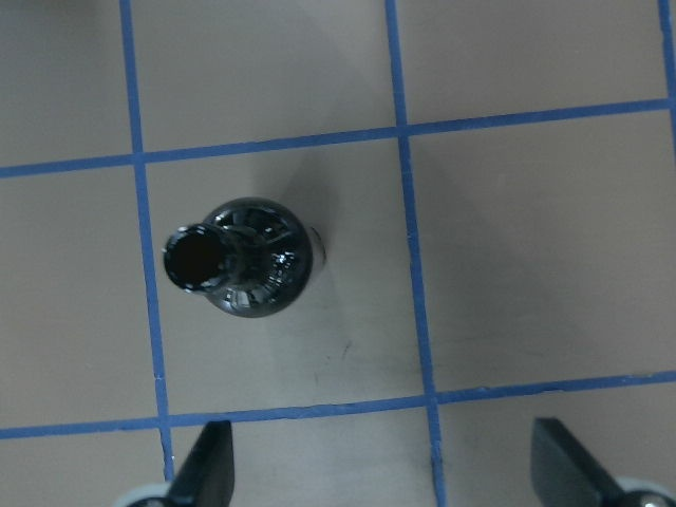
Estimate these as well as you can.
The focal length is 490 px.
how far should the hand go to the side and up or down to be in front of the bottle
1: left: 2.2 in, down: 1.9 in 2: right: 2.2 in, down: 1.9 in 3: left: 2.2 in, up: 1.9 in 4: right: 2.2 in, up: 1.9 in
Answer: 3
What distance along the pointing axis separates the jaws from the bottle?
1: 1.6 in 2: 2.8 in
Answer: 2
